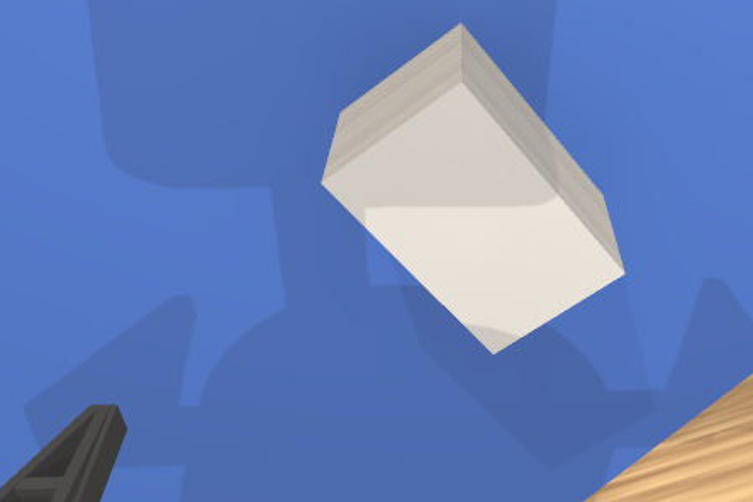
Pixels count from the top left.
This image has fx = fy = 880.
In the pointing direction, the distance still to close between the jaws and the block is 3.5 centimeters.
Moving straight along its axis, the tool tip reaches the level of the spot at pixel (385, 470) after 4.7 centimeters.
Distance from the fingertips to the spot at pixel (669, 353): 8.3 centimeters.
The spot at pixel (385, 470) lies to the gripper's left.
